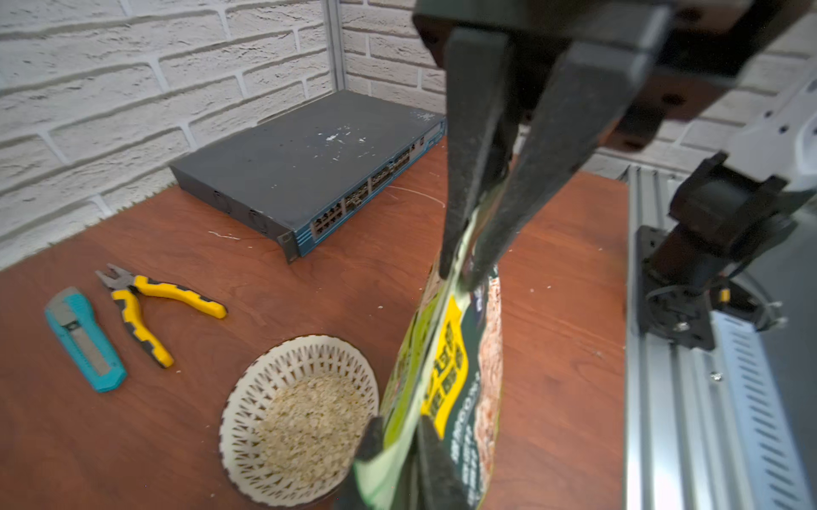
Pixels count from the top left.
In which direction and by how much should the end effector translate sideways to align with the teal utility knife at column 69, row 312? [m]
left by 0.367
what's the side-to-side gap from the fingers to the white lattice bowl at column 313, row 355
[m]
left by 0.082
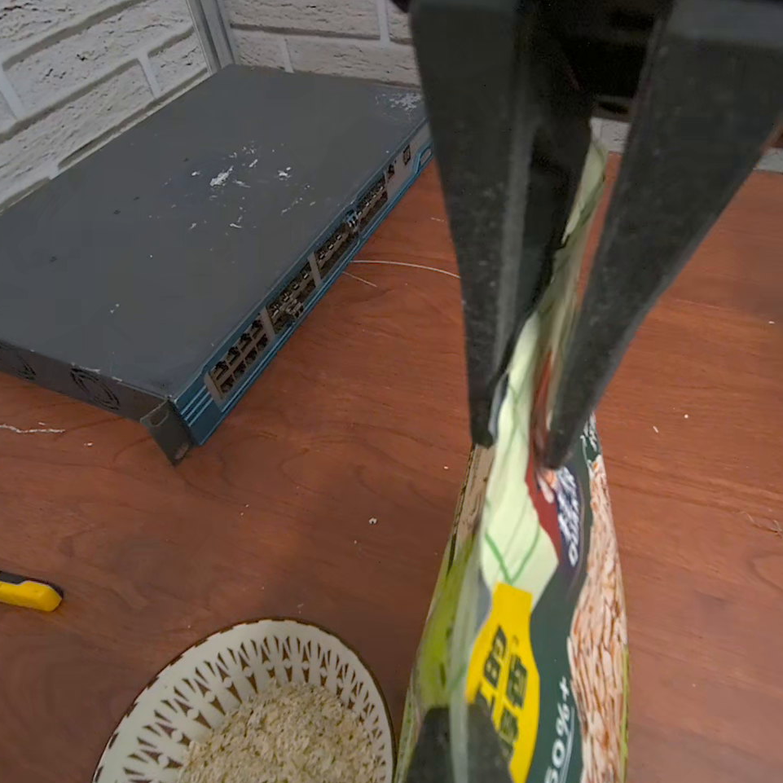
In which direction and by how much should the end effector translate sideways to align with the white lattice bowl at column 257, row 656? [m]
left by 0.094
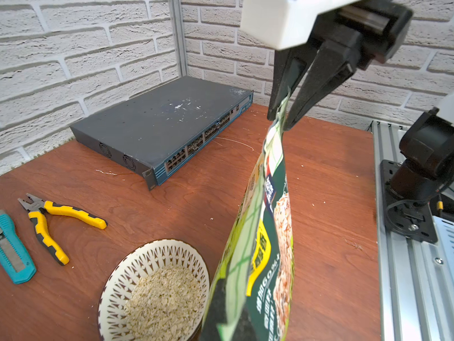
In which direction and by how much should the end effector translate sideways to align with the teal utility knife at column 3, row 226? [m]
left by 0.358
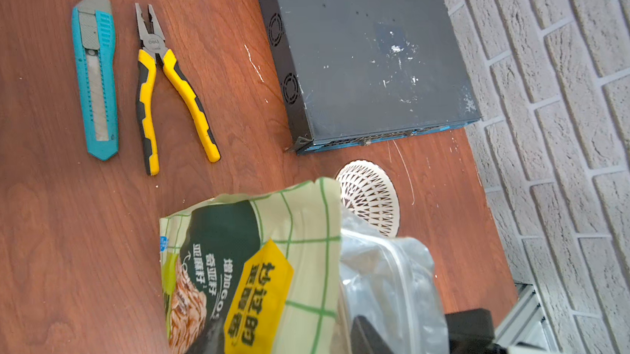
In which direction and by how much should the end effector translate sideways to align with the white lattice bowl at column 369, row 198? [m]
right by 0.115
